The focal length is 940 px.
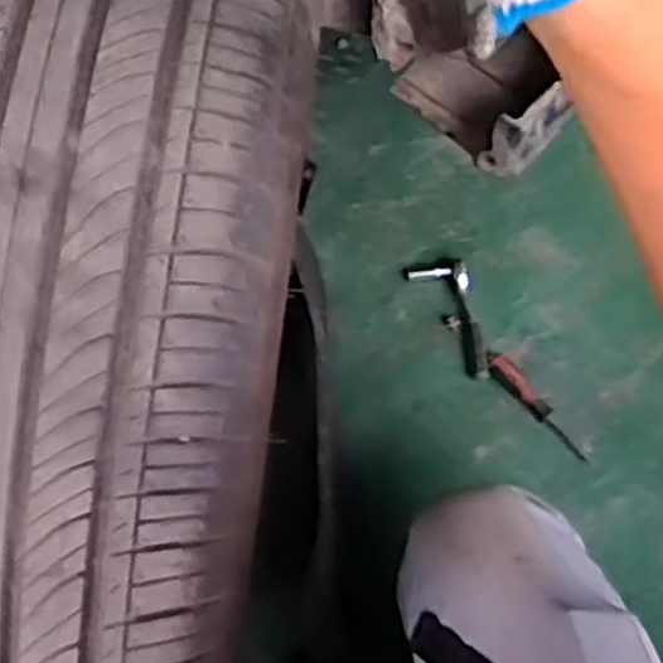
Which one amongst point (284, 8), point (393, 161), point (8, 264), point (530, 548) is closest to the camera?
point (8, 264)

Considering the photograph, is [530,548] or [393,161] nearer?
[530,548]

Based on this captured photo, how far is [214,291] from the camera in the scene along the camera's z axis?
38.6cm

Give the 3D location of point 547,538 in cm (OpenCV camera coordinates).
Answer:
(17.4, 16.7, 75.1)

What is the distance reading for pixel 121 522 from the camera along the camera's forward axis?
0.383 m

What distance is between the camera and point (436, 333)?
1.080m

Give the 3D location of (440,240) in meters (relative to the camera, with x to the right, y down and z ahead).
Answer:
(0.133, -0.112, 1.144)

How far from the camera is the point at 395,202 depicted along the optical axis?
1143mm

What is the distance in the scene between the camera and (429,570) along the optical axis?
30.14 inches

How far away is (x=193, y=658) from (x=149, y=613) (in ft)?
0.113

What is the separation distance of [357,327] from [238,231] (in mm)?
687

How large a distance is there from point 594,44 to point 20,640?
32.0cm

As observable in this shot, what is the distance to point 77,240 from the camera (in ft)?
1.226

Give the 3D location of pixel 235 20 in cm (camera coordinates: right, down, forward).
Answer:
(-4.3, -13.8, 41.7)

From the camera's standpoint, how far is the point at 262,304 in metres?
0.404

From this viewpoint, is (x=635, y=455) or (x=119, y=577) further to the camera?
(x=635, y=455)

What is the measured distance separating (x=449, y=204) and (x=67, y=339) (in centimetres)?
81.3

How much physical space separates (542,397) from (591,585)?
1.153 ft

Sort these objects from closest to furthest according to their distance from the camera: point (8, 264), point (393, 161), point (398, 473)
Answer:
point (8, 264)
point (398, 473)
point (393, 161)

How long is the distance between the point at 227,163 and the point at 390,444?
665 mm

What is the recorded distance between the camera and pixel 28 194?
37.4cm

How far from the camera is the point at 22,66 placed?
38.6 cm
